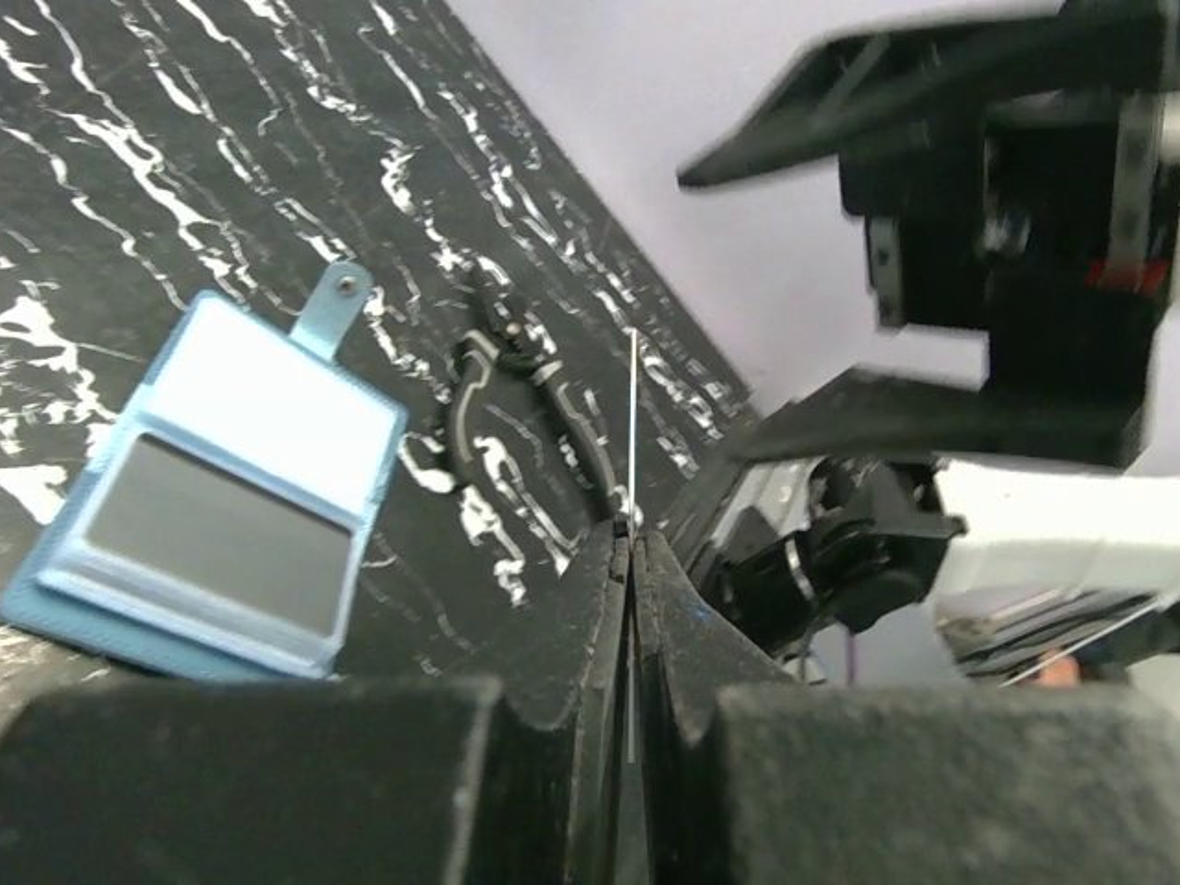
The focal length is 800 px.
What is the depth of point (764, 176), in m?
0.212
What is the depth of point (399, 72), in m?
0.566
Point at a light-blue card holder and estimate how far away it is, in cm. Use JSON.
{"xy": [187, 576], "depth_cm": 26.1}
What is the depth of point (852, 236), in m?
0.669
